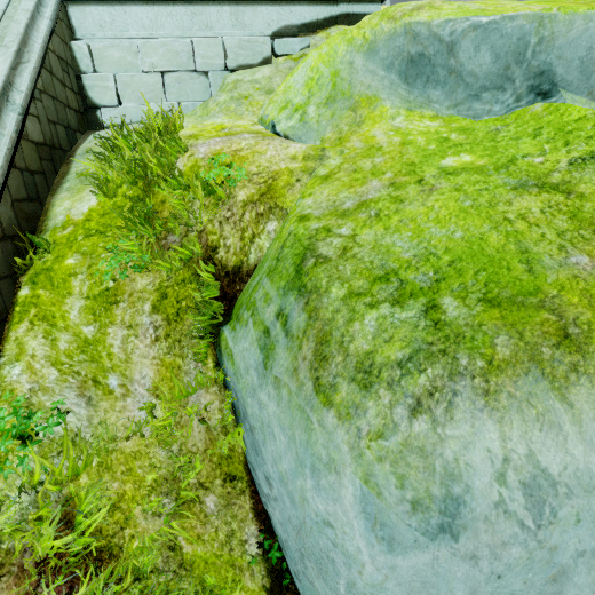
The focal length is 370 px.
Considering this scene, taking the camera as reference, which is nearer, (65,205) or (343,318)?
(343,318)

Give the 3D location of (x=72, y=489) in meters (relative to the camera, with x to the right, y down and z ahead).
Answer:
(-1.46, 1.25, 2.36)

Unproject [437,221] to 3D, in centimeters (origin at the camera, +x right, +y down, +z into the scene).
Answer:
(97, -52, 254)

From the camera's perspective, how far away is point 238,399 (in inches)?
111

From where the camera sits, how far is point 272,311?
2589 millimetres

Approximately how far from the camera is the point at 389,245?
247cm

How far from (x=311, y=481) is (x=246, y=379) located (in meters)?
0.95

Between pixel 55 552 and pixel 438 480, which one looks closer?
pixel 438 480

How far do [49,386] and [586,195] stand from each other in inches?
159

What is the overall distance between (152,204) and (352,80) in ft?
8.63

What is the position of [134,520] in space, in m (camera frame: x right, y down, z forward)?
(-1.09, 1.49, 2.41)

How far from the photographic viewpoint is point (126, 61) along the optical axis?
18.8 ft

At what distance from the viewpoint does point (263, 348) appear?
2.56 meters

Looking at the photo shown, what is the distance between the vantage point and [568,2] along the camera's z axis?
5118mm

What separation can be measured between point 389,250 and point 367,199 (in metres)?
0.65

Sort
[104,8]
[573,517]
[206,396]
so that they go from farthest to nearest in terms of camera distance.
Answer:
[104,8] > [206,396] > [573,517]

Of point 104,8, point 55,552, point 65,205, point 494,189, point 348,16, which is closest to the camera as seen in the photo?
point 55,552

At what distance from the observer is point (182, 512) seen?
2511 mm

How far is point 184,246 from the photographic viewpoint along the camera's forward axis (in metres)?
3.23

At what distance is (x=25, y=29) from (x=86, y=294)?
3649 mm

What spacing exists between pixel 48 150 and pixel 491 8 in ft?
16.8

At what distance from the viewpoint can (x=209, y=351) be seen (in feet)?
10.4

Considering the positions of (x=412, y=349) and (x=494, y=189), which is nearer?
(x=412, y=349)
